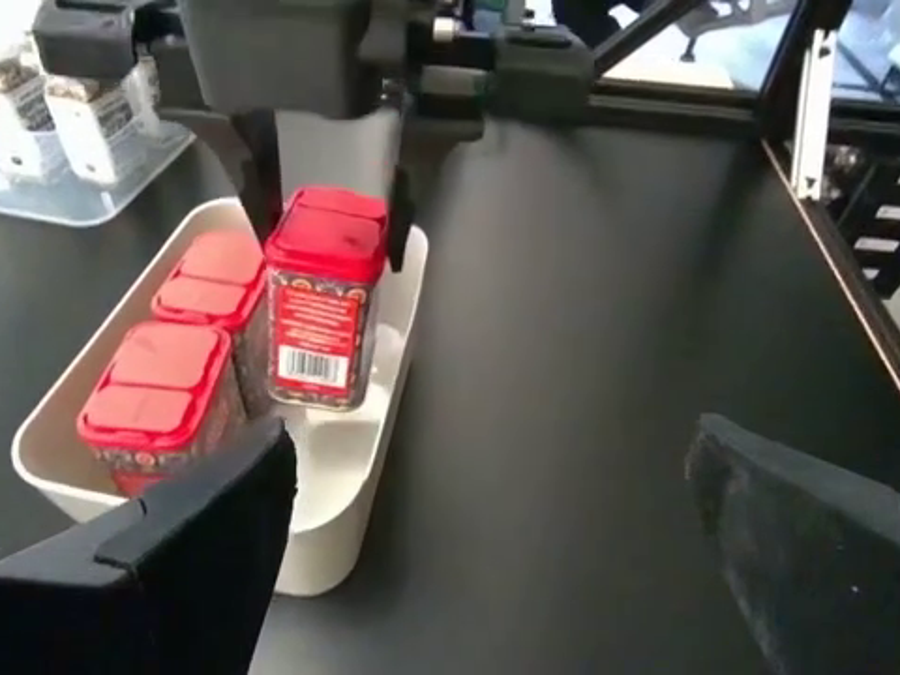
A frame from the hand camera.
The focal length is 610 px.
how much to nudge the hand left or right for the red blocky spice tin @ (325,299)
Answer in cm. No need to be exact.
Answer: left: 6 centimeters
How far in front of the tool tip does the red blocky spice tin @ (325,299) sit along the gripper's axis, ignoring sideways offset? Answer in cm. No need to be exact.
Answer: approximately 14 centimeters
